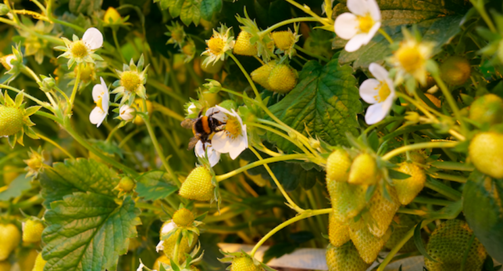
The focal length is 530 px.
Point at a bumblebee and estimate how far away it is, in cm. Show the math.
Location: (202, 128)
Opposite edges: (188, 141), (219, 120)
Size in the image = √((219 - 188)² + (141 - 120)²) = 37 px
Real size ≈ 2.1 cm
Depth = focal length × real size / size in the image = 530 × 2.1 / 37 = 30.1 cm
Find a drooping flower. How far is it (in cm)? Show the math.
Location: (377, 94)
Opposite edges: (376, 122), (378, 64)
Size in the image = √((378 - 376)² + (122 - 64)²) = 58 px
Real size ≈ 2.6 cm
Depth = focal length × real size / size in the image = 530 × 2.6 / 58 = 23.8 cm
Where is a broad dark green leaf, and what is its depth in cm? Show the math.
Location: (320, 104)
Opposite edges: (274, 143), (353, 76)
Size in the image = √((353 - 274)² + (143 - 76)²) = 104 px
Real size ≈ 5.9 cm
Depth = focal length × real size / size in the image = 530 × 5.9 / 104 = 30.1 cm
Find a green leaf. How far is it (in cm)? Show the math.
Location: (383, 49)
Opposite edges: (340, 61), (460, 21)
Size in the image = √((460 - 340)² + (61 - 21)²) = 126 px
Real size ≈ 6.2 cm
Depth = focal length × real size / size in the image = 530 × 6.2 / 126 = 26.1 cm
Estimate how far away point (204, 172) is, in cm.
28.0
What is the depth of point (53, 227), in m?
0.354
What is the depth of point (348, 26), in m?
0.243
